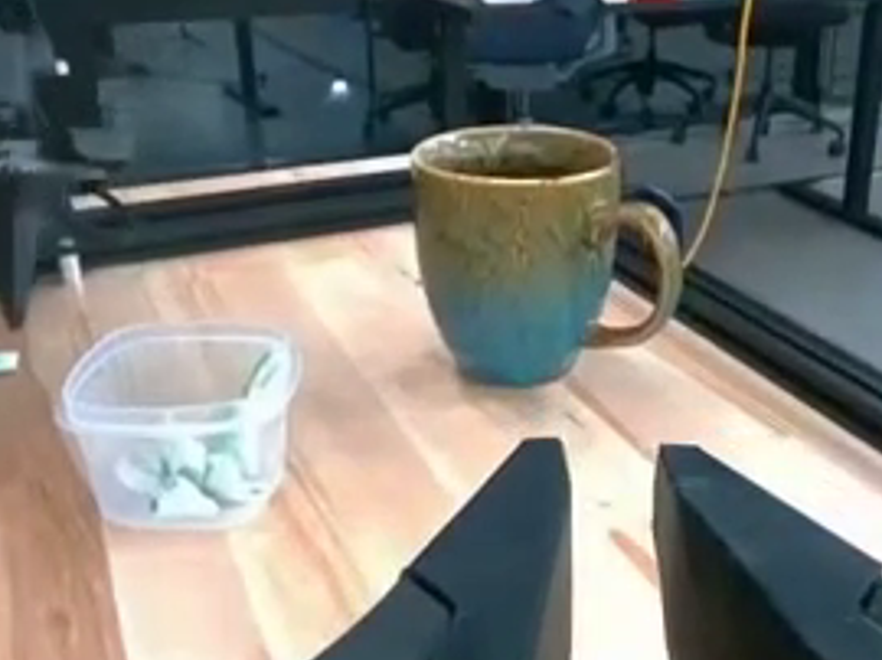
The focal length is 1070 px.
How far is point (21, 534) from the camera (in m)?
0.419
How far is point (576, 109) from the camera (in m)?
3.709
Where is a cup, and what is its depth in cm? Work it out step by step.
Location: (514, 272)
Edges: (418, 263), (679, 243)
Size in the image = √((679 − 418)² + (263 − 243)²) = 262 px
Real size ≈ 12.5 cm
Distance = focal length × real size ÷ size in the image = 1070 × 12.5 ÷ 262 = 51.0 cm
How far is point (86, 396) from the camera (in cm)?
42.0
